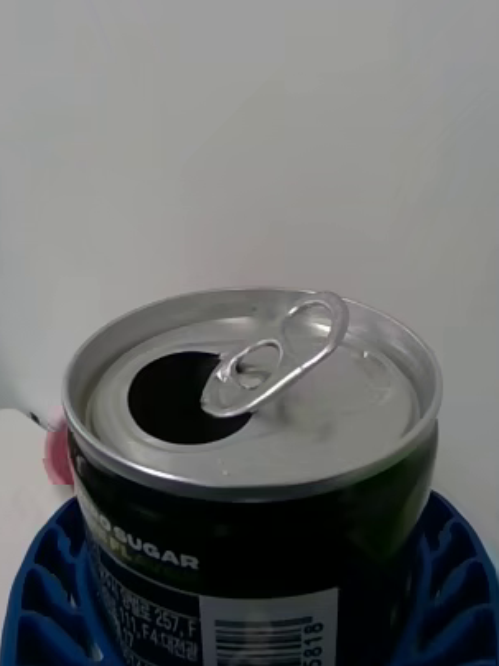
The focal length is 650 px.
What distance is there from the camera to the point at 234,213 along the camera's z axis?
0.42 m

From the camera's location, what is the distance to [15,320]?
80.6cm

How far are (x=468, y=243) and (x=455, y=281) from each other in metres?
0.02

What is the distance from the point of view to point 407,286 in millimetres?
339

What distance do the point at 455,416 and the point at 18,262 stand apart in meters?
0.55

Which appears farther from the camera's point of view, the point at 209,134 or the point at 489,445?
the point at 209,134

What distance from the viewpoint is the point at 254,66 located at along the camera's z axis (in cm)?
35.6

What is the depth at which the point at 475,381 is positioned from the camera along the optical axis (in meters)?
0.33

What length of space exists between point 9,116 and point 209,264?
299mm

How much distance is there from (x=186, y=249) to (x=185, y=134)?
87mm

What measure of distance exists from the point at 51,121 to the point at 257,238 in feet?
0.85

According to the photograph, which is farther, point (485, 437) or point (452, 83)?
point (485, 437)

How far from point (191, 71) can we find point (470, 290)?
22.0 centimetres

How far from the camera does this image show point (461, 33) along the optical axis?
264mm

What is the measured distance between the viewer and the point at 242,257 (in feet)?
1.41

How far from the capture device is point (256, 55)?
0.35 metres

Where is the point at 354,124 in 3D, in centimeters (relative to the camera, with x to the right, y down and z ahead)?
(5.4, -10.6, 32.2)

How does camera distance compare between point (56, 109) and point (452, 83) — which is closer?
point (452, 83)

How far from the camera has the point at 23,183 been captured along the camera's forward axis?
641 mm

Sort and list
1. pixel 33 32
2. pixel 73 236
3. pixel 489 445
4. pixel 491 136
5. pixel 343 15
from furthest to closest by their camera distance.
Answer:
1. pixel 73 236
2. pixel 33 32
3. pixel 489 445
4. pixel 343 15
5. pixel 491 136

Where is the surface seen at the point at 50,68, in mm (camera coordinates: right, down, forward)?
(-166, -219, 521)

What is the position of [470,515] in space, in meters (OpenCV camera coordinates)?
(0.123, 0.101, 0.369)

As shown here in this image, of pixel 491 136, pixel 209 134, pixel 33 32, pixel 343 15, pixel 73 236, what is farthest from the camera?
pixel 73 236
